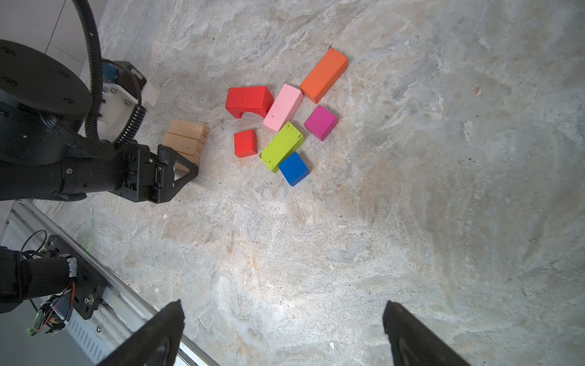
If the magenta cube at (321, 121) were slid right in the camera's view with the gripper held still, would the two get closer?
no
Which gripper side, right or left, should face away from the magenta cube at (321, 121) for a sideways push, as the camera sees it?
left
